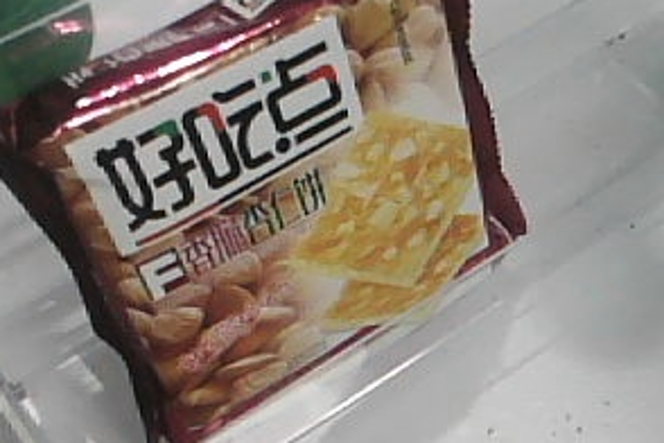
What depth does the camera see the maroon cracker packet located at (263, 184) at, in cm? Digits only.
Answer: 30.9
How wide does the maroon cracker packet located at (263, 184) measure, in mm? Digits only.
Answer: 134
